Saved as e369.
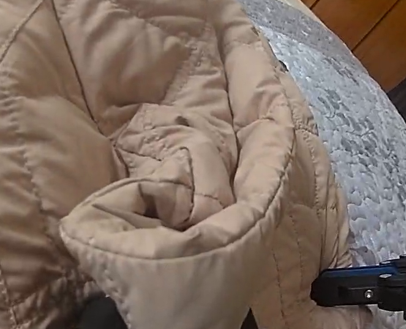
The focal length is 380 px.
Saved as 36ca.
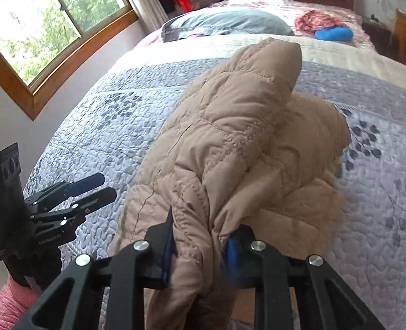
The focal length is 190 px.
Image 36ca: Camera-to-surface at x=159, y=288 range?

6.9 cm

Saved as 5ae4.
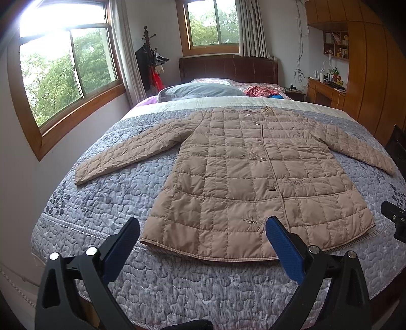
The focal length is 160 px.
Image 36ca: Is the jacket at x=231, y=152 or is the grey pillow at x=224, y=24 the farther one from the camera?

the grey pillow

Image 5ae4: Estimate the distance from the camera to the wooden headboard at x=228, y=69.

229.4 cm

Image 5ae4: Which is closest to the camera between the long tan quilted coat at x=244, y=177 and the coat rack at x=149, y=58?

the long tan quilted coat

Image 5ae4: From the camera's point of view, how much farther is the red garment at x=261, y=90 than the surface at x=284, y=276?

136.9 cm

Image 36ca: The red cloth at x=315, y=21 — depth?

95.5 cm

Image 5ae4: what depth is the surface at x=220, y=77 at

241.8 cm

